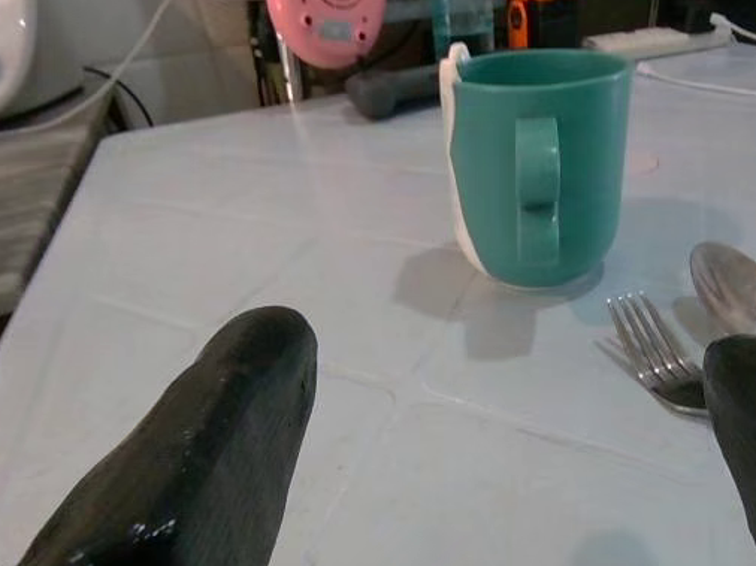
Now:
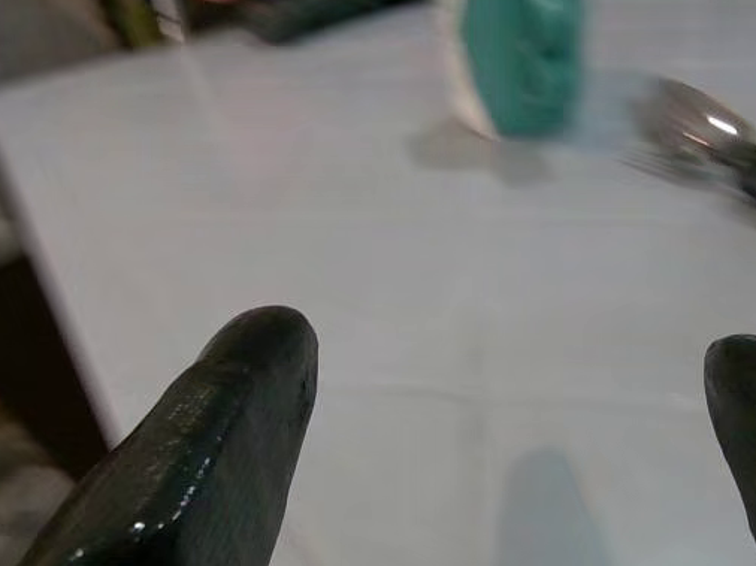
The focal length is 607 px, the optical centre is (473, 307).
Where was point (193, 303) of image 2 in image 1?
[62, 433]
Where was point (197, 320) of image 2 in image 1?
[47, 459]
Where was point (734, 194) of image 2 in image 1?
hidden
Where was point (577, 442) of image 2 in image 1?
out of view
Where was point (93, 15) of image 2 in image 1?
[253, 67]
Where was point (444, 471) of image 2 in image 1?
out of view
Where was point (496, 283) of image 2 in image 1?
[367, 505]
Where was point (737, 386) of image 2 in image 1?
on the gripper
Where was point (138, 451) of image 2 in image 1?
on the gripper
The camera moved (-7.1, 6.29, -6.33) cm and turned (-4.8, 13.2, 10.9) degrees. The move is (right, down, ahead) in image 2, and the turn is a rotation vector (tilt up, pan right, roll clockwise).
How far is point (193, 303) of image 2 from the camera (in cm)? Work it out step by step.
Same point in image 1: (62, 433)
Lens distortion: small
With the camera's turn undone = (62, 433) rotated by (4.8, -13.2, -10.9) degrees = (-135, 505)
Shift in x = -135 − 193 = -328 px
Pixels from centre = -135 − 473 = -608 px
Depth = (focal length × move right − pixels from centre × move ahead) / shift = (607 × (-7.1) − (-608) × (-6.33)) / (-328) = (-4309.7 − 3848.64) / (-328) = -8158.34 / (-328) = 24.9 cm
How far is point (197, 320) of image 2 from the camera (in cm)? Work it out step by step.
Same point in image 1: (47, 459)
Lens distortion: small
With the camera's turn undone = (47, 459) rotated by (4.8, -13.2, -10.9) degrees = (-147, 539)
Shift in x = -147 − 197 = -344 px
Pixels from centre = -147 − 473 = -620 px
Depth = (focal length × move right − pixels from centre × move ahead) / shift = (607 × (-7.1) − (-620) × (-6.33)) / (-344) = (-4309.7 − 3924.6) / (-344) = -8234.3 / (-344) = 23.9 cm
